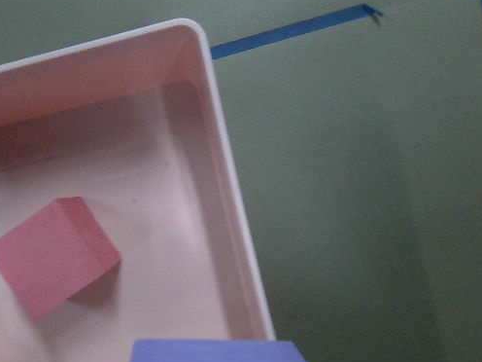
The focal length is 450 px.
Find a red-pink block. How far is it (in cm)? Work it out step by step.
Pixel: (56, 252)
Opposite edges: (9, 284), (98, 224)
Span in the image = sqrt((98 - 9)^2 + (284 - 224)^2) = 107 px
Actual span: about 7.8 cm
Distance = focal length * actual span / span in the image = 450 * 7.8 / 107 = 32.8 cm
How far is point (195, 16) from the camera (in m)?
0.356
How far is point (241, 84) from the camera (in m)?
0.356
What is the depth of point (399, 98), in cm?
34.7
